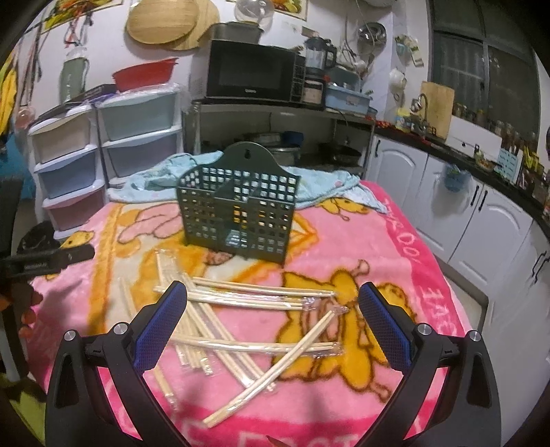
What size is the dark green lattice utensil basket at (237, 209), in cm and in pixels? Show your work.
True size ≈ 17.6 cm
Edges: (225, 252), (246, 141)
Size in the image = √((246 − 225)² + (252 − 141)²) = 113 px
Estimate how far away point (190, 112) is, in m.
0.697
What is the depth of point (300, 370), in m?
0.184
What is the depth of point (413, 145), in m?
1.047
